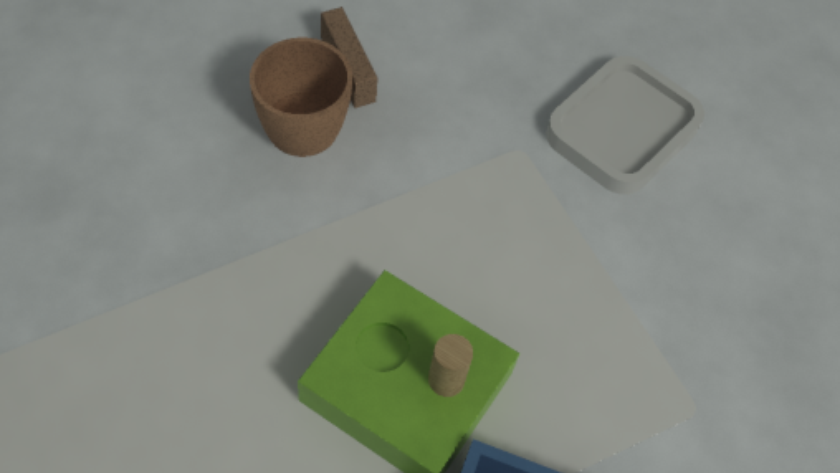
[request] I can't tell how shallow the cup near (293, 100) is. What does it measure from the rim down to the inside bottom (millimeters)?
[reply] ~46 mm
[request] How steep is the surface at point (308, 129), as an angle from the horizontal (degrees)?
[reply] ~85°
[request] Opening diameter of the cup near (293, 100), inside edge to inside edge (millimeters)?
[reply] ~59 mm
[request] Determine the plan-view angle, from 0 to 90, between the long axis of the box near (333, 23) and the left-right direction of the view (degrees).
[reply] ~67°
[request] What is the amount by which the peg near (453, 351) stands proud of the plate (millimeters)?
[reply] ~39 mm
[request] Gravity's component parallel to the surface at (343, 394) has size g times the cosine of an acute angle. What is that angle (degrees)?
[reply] ~90°
